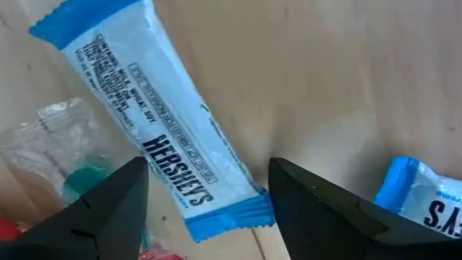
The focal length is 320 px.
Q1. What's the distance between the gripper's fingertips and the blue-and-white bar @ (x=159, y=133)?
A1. 2.5 cm

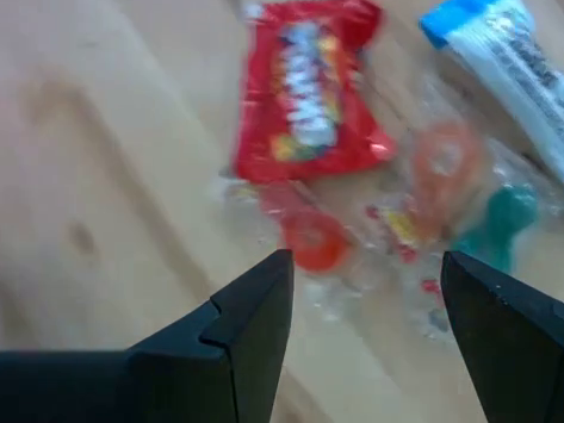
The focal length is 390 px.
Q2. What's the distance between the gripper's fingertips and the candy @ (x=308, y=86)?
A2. 7.7 cm

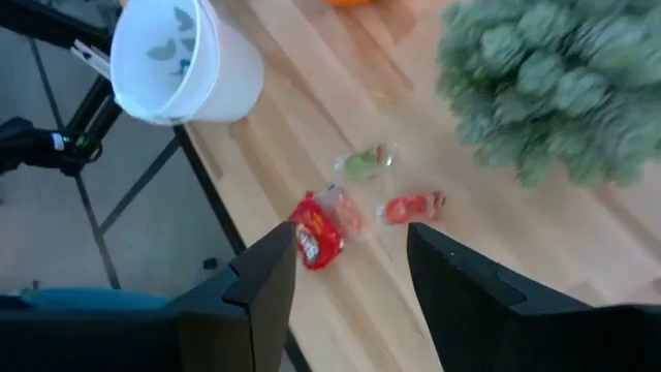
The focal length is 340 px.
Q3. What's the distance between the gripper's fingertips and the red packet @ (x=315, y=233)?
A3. 24.9 cm

